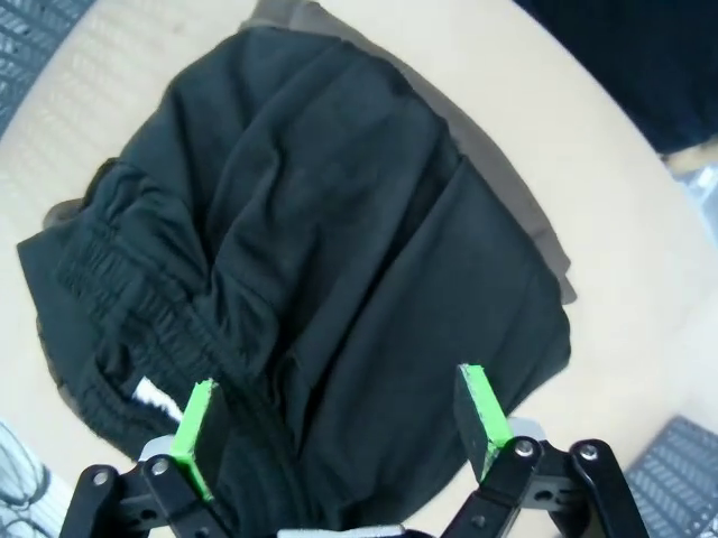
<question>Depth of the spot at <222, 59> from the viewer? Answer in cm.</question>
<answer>Estimated at 14.6 centimeters.</answer>
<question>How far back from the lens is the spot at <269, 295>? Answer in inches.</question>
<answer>About 5.6 inches.</answer>
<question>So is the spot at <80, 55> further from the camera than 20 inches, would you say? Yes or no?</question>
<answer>No</answer>
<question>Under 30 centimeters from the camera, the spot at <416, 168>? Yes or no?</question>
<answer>Yes</answer>
